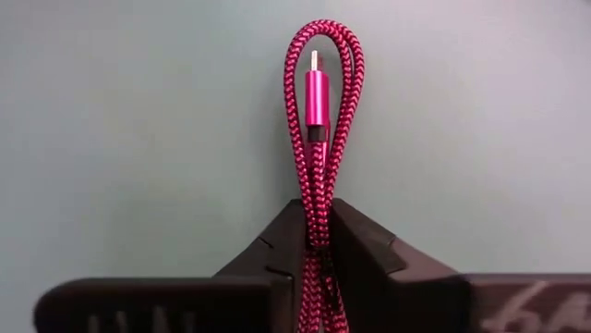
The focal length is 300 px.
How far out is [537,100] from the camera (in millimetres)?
107

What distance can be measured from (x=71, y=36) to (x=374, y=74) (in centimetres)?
11.8

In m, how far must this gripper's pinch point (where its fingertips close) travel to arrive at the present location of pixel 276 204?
0.017

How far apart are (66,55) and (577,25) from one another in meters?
0.193

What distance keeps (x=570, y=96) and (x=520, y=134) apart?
0.023 m

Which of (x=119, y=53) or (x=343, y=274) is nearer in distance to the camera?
(x=343, y=274)

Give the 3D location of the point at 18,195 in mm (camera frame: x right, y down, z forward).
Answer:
(-101, 11, 110)

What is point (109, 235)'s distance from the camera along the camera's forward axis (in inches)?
4.20

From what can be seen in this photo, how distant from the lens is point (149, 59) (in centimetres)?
11.4

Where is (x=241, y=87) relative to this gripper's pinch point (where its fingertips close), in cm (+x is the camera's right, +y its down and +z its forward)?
(-3.0, -4.7, 0.2)

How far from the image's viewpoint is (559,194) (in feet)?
0.336

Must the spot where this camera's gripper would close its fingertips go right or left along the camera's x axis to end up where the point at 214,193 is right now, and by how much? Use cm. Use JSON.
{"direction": "left", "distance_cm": 3.8}

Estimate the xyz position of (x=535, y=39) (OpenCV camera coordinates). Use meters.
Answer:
(0.089, -0.046, 0.110)

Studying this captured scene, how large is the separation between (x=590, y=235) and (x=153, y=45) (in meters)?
0.169

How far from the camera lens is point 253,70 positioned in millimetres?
112

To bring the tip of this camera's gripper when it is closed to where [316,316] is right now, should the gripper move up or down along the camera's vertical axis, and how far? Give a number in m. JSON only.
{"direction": "down", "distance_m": 0.027}

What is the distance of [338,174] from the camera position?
106mm

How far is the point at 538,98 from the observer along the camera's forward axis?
0.351 feet

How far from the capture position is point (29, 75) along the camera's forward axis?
115 millimetres

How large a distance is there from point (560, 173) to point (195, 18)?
0.144 meters

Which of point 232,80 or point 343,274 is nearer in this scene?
point 343,274

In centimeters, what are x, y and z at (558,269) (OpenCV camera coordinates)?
(8.8, 3.5, 9.9)

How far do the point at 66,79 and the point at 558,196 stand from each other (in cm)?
18.4

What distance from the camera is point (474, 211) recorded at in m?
0.103
